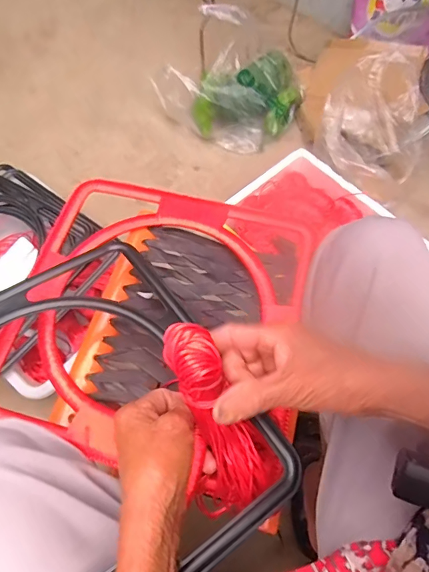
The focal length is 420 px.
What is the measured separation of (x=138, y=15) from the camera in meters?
1.322

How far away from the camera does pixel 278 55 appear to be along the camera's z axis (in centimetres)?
101.7

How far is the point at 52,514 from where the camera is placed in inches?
13.04

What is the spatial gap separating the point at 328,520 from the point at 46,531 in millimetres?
253

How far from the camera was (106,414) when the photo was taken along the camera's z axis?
0.432 meters

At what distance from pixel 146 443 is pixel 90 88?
3.531 feet

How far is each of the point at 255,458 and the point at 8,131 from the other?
103.7 cm

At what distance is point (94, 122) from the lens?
3.519 ft

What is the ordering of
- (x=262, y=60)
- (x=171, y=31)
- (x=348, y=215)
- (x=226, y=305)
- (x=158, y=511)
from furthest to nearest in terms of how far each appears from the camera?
(x=171, y=31) > (x=262, y=60) > (x=348, y=215) > (x=226, y=305) > (x=158, y=511)

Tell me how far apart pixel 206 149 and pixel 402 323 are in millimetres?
747

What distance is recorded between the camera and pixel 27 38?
129.5 cm

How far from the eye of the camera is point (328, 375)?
29.2 cm

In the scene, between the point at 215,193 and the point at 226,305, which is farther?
the point at 215,193

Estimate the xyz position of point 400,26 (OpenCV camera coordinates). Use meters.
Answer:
(0.443, -0.620, 1.008)

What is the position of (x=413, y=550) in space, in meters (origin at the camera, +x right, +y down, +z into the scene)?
(0.148, 0.196, 0.316)

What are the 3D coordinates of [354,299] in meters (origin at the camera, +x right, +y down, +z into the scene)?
(0.131, 0.012, 0.398)

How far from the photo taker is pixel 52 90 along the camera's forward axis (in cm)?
111.5

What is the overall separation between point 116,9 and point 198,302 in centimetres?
124.4

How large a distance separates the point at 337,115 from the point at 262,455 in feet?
2.201

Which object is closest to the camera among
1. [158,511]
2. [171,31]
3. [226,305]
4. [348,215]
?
[158,511]

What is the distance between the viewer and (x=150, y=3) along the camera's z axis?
1340 mm

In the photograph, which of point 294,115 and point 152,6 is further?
point 152,6

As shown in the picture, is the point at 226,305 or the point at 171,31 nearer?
the point at 226,305
